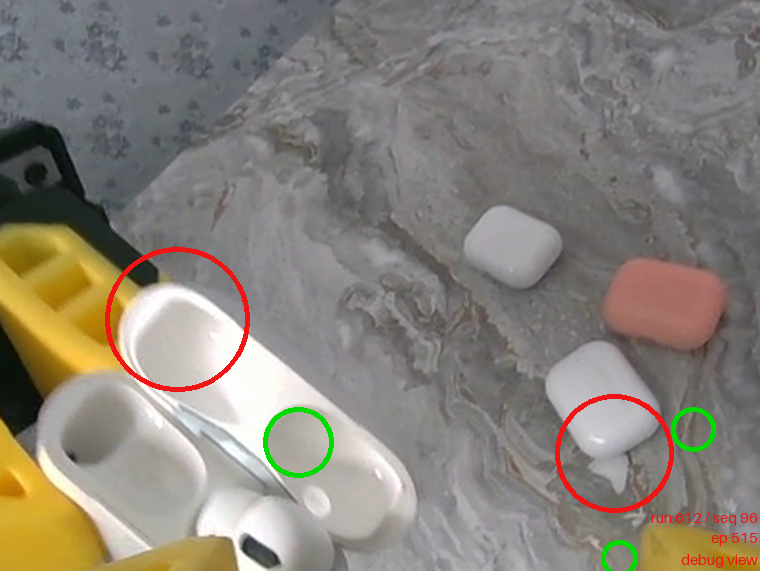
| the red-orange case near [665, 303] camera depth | 38.5 cm |
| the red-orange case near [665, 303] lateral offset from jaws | right: 12.1 cm |
